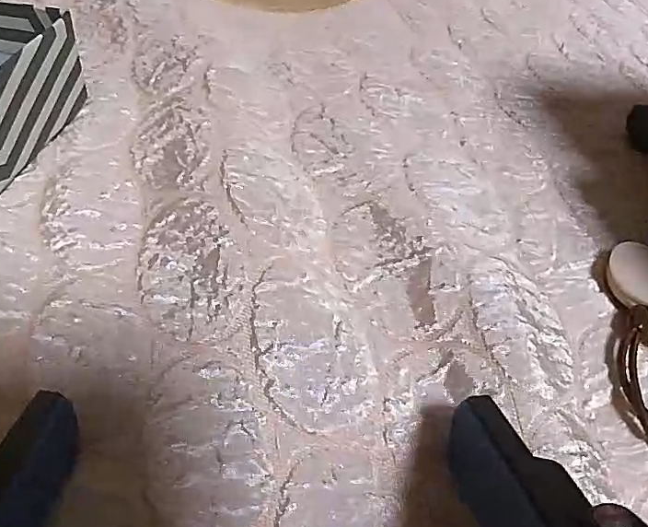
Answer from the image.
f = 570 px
**Question:** Of the spot at pixel x=478, y=25 and the spot at pixel x=162, y=119, which one is farther from the camera?
**Answer:** The spot at pixel x=478, y=25 is the more distant one.

**Question:** Of the spot at pixel x=92, y=283 and the spot at pixel x=161, y=84, which one is farther from the camera?
**Answer:** The spot at pixel x=161, y=84 is the more distant one.

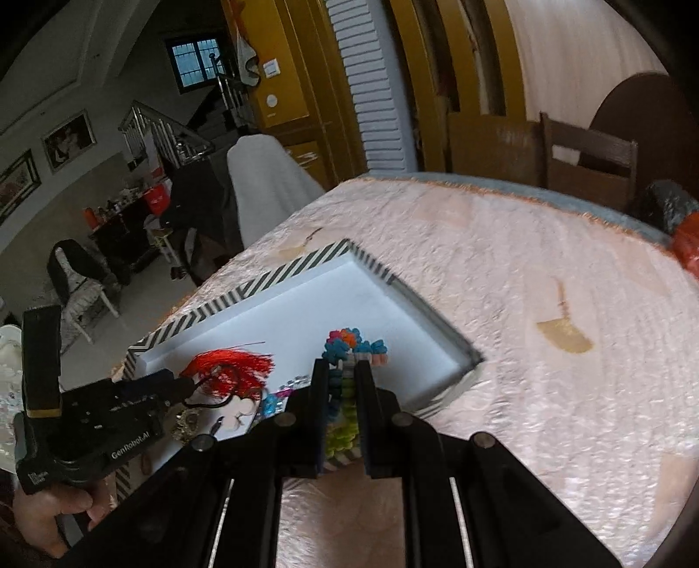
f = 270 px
**Question:** Of the spot at pixel x=232, y=211 and the spot at pixel x=160, y=141, which one is farther from the camera?
**Answer:** The spot at pixel x=160, y=141 is the more distant one.

**Question:** Of the spot at pixel x=452, y=272 and the spot at pixel x=295, y=202, which one is farther from the camera?
**Answer:** The spot at pixel x=295, y=202 is the more distant one.

